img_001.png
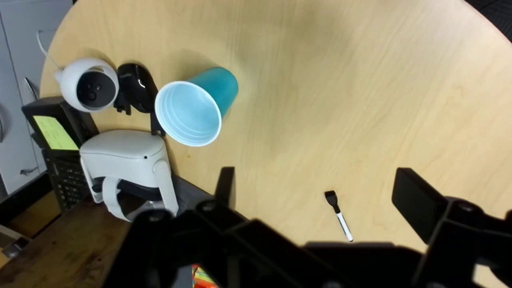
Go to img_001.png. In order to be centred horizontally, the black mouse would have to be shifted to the right.
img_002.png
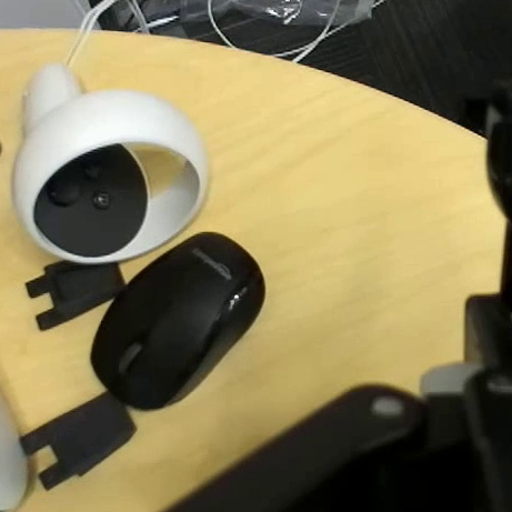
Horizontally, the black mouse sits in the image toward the left.
